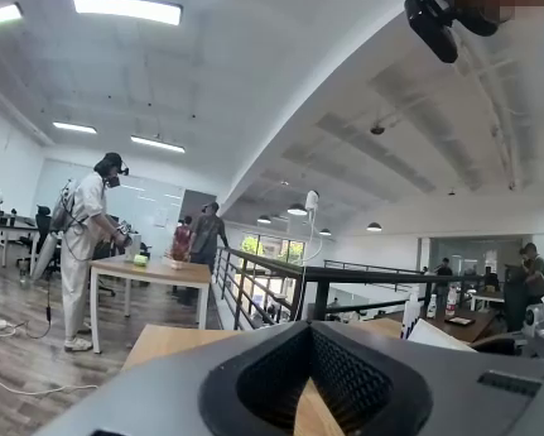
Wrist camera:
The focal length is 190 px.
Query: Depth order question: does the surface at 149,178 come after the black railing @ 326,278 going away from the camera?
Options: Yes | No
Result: Yes
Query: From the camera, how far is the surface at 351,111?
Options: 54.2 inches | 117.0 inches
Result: 117.0 inches
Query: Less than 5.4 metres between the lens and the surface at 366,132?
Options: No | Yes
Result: Yes
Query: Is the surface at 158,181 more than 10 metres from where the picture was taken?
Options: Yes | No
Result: No
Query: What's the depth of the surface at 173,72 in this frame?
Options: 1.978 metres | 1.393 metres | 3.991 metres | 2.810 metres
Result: 2.810 metres
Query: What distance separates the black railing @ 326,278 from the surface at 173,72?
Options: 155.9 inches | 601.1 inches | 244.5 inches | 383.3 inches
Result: 155.9 inches
